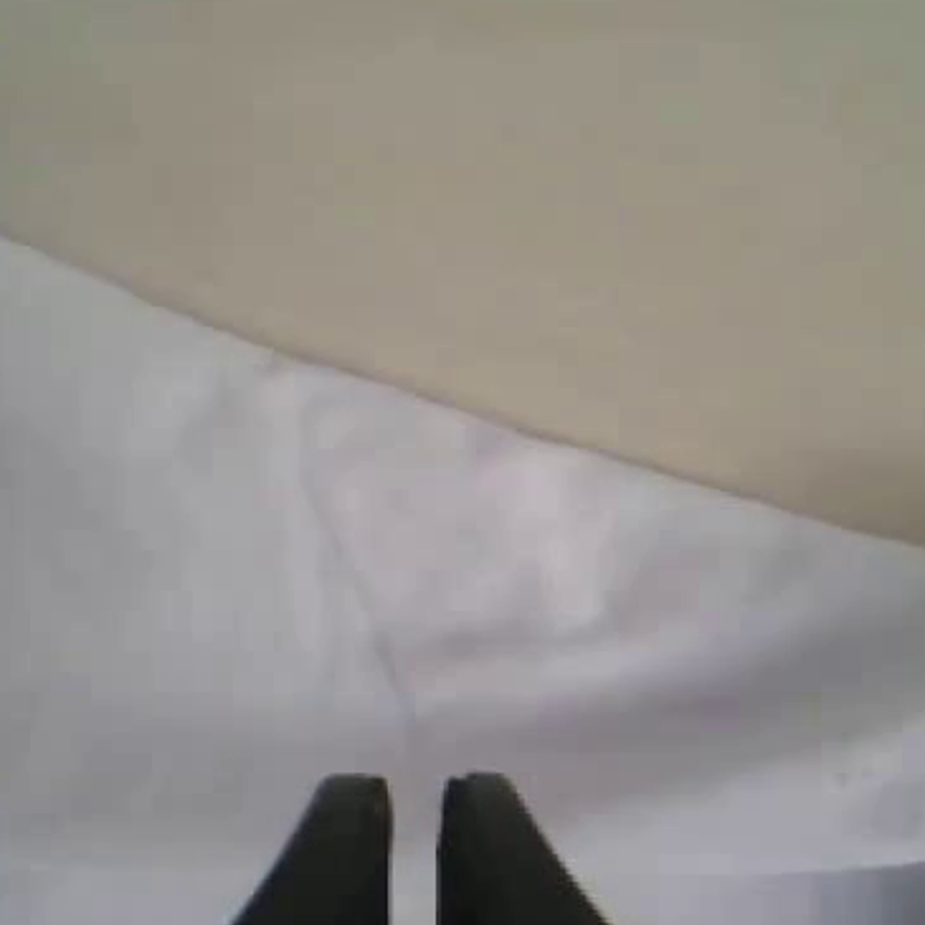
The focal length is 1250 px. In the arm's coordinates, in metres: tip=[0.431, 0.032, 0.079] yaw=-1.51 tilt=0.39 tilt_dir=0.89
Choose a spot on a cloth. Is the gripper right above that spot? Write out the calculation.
Cloth: at (19, 581)
Going straight down, the gripper lands at: (567, 659)
Offset right in the picture ≈ -0.108 m
Offset up in the picture ≈ 0.008 m
Picture right, in the arm's axes = (cos(yaw), sin(yaw)) = (cos(-1.51), sin(-1.51)) = (0.061, -0.998)
Picture up, in the arm's axes = (-sin(yaw), cos(yaw)) = (0.998, 0.061)
Move = offset right × picture right + offset up × picture up = -0.108 × (0.061, -0.998) + 0.008 × (0.998, 0.061) = (0.001, 0.108) m
Goal = tip + move = (0.431, 0.032) + (0.001, 0.108) = (0.432, 0.140) m
Distance to move = √(0.001² + 0.108²) = 0.108 m
Lined up (within 0.02 m)? 0.108 ≥ 0.02, so no
